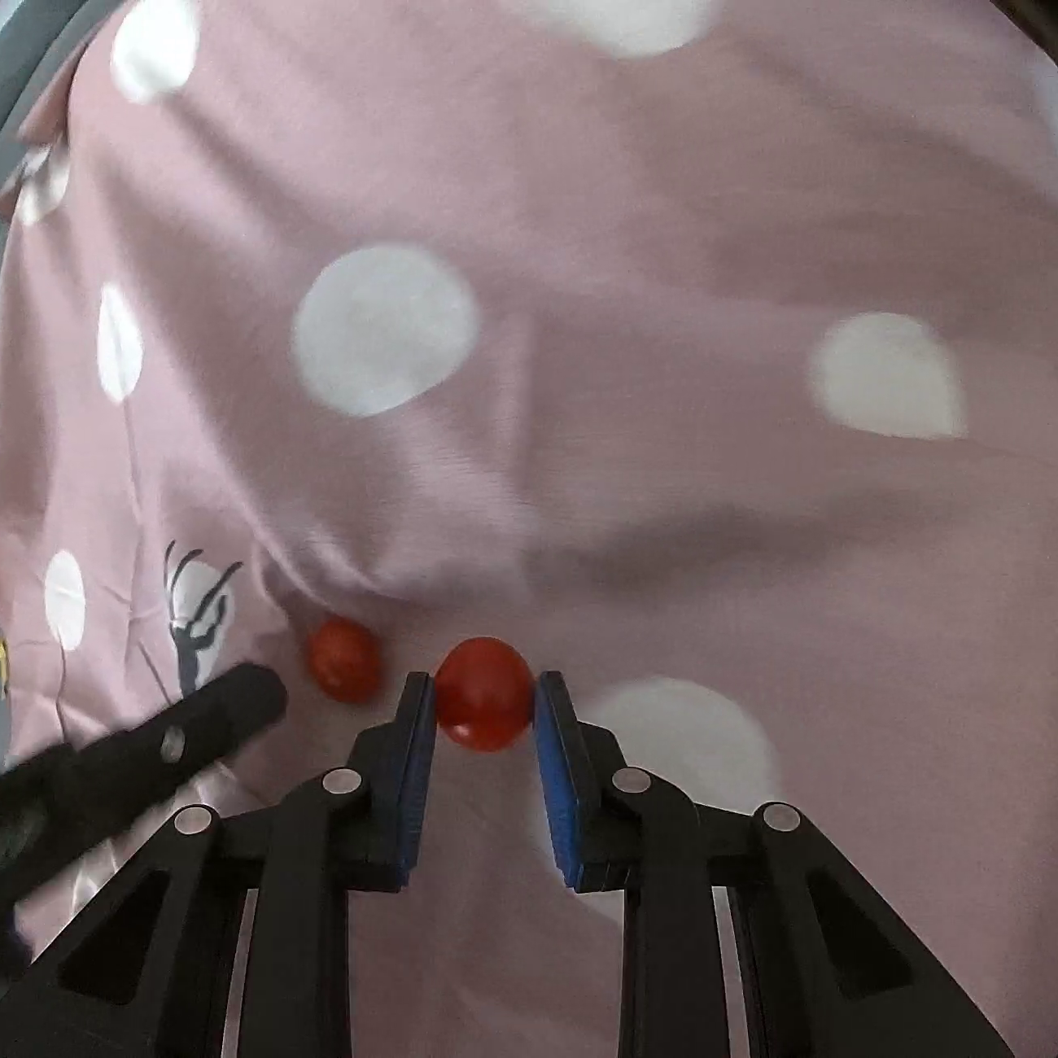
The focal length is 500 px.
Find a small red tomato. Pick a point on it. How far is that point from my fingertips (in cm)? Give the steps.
Where the fingertips would meet: pixel (488, 695), depth ≈ 12.9 cm
Small red tomato: pixel (485, 681), depth ≈ 11.6 cm
Forward = object depth − fingertip depth = 11.6 − 12.9 = -1.3 cm
Right of the fingertips ≈ -0.1 cm
Down from the fingertips ≈ -0.7 cm
Straight-line distance = √(forward² + right² + down²) = √((-1.3)² + (-0.1)² + (-0.7)²) = 1.5 cm
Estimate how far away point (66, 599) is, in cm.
26.3
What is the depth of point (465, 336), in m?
0.168
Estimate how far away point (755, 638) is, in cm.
13.2
